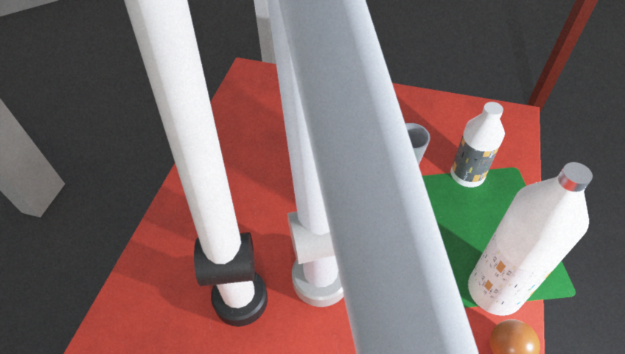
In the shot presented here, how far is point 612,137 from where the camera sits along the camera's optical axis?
1.924 metres

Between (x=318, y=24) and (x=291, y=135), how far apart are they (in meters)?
0.261

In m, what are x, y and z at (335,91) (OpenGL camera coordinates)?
(0.013, 0.046, -0.251)

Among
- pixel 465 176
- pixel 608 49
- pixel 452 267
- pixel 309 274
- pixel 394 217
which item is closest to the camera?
pixel 394 217

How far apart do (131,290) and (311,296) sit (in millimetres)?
304

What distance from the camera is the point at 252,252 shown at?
25.70 inches

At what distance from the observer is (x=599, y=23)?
2.392 metres

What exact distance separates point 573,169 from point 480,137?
10.93 inches

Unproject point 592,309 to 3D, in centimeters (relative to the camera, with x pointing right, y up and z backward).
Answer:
(90.2, -42.5, -148.8)

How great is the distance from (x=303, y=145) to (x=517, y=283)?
0.366 meters

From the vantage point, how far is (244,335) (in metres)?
0.723

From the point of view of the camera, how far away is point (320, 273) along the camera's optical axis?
0.693 m

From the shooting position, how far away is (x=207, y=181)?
51.2cm

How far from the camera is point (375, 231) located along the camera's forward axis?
0.218m

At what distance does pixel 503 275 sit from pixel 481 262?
0.053 m

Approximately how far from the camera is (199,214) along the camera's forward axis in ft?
1.788

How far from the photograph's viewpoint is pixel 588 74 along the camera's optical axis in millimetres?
2160

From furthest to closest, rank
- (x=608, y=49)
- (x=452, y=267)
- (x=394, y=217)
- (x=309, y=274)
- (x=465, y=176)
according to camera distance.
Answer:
(x=608, y=49)
(x=465, y=176)
(x=452, y=267)
(x=309, y=274)
(x=394, y=217)

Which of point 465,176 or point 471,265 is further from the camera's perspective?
point 465,176

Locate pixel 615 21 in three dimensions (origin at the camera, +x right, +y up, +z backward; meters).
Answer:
(1.569, 0.805, -2.400)

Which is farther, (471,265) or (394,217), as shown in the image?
(471,265)

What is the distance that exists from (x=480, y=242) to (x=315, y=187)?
1.296 ft

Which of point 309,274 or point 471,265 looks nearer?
point 309,274
